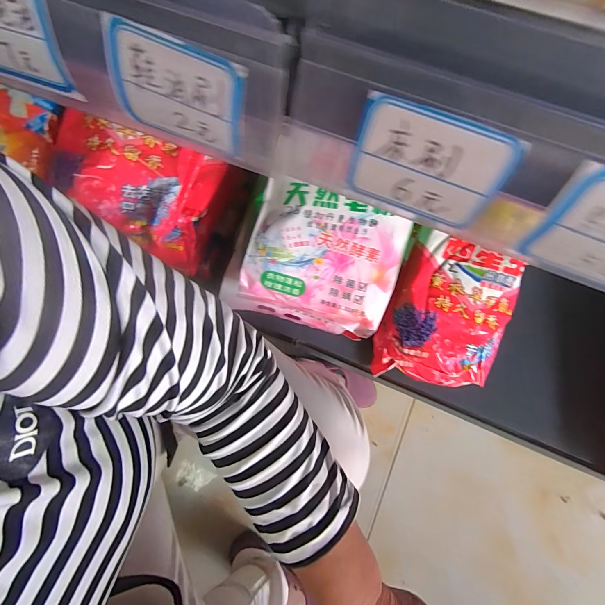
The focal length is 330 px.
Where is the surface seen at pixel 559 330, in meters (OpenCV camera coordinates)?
(0.493, 0.054, 0.628)

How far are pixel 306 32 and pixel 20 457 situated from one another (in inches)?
7.66

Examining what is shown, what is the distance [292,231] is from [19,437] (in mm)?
376

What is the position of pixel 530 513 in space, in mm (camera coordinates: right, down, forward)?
(461, 428, 663)

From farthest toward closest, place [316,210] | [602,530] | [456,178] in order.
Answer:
[602,530] → [316,210] → [456,178]

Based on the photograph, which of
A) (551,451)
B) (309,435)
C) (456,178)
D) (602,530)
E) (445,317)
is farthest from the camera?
(602,530)

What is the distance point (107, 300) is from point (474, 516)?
0.805m

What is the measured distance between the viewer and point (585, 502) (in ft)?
2.195

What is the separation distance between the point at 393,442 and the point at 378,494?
10.8cm

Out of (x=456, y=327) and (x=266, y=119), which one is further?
(x=456, y=327)

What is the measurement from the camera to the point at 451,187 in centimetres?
11.2

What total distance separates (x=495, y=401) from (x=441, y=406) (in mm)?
99

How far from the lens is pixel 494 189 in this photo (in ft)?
0.355

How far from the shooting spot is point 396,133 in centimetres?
10.8

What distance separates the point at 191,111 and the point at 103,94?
43 mm

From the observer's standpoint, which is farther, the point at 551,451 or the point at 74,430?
the point at 551,451

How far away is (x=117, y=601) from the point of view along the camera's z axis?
302mm

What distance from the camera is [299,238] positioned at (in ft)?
1.524

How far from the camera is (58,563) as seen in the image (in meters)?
0.165

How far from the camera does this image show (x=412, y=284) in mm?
518

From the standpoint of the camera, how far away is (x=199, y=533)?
701mm

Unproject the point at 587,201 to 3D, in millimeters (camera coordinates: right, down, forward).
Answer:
(89, -32, 102)

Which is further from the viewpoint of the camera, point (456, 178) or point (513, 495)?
point (513, 495)
